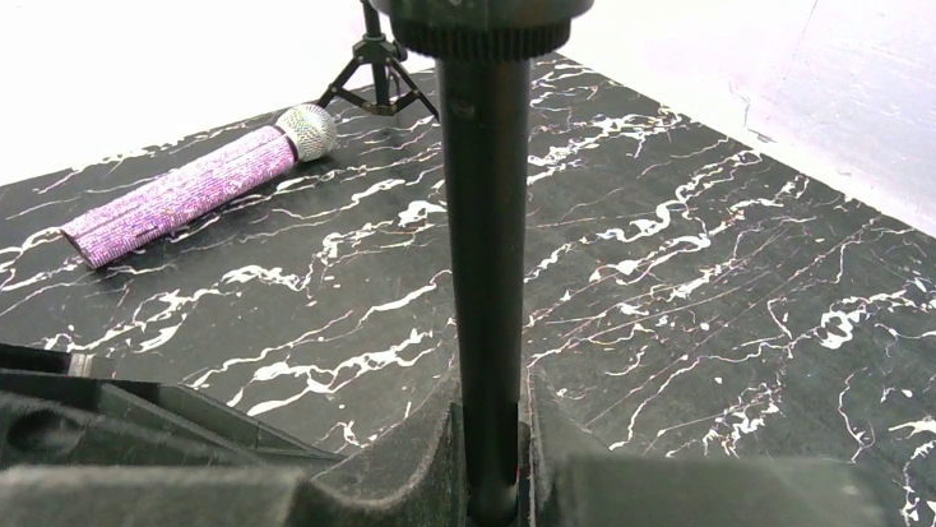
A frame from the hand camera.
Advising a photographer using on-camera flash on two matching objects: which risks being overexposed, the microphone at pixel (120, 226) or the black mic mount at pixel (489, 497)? the black mic mount
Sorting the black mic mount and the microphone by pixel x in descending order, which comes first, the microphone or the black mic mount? the black mic mount
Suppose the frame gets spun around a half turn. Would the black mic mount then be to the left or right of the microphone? left
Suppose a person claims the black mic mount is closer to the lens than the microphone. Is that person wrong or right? right
